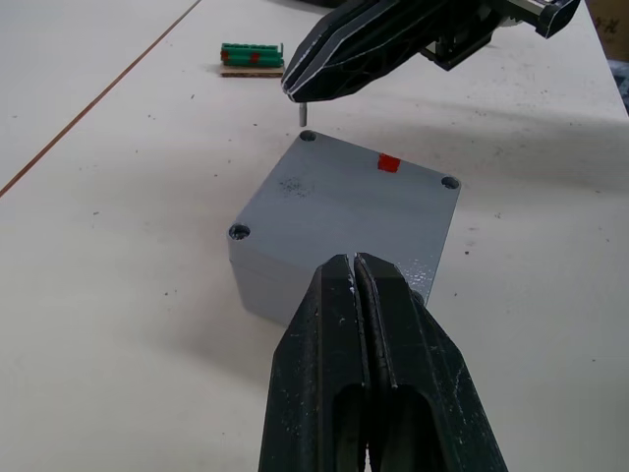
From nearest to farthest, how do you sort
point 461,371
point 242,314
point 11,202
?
point 461,371 < point 242,314 < point 11,202

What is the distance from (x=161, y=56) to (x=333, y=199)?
10.18 inches

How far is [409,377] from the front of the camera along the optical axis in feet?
0.191

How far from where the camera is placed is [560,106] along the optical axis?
0.312 metres

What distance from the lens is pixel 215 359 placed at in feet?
0.567

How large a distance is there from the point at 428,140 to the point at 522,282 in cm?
11.9

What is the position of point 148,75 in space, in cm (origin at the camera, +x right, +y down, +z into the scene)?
(-13.1, -12.7, 30.3)

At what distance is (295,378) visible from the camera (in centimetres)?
6.1

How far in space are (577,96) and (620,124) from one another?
41mm

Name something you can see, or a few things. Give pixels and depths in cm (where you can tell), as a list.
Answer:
- green strip (253, 55): 29.6 cm
- small screw (303, 112)

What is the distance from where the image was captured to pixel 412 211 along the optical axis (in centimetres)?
14.5

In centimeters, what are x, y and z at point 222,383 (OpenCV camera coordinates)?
(-4.0, 6.4, 16.7)

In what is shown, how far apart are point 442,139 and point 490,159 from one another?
36 mm

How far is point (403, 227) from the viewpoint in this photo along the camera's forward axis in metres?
0.140

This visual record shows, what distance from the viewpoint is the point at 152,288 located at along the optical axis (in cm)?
19.3

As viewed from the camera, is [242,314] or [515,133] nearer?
[242,314]

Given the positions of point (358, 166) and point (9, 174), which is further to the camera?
point (9, 174)

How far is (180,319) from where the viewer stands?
0.184m
